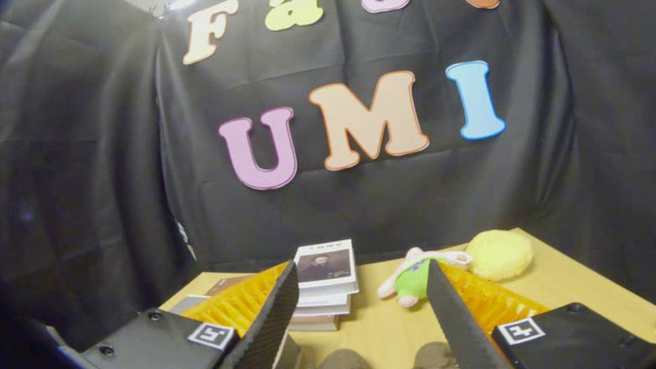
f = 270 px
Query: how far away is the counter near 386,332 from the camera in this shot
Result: 49.4 centimeters.
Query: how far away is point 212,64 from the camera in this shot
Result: 97.6 centimeters.
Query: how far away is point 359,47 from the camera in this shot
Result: 89.1 centimeters.
